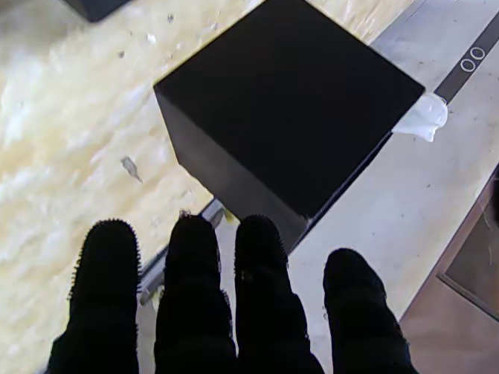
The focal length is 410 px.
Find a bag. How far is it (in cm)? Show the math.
Pixel: (425, 116)
Edge pixels: (412, 135), (440, 97)
Apparent span = sqrt((440 - 412)**2 + (135 - 97)**2) = 47 px
Physical span ~ 3.7 cm
Depth = focal length * physical span / apparent span = 410 * 3.7 / 47 = 32.3 cm
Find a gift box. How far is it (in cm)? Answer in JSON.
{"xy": [285, 102], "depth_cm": 29.0}
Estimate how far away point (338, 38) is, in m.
0.322
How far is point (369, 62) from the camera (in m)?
0.315
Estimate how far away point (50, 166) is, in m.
0.255
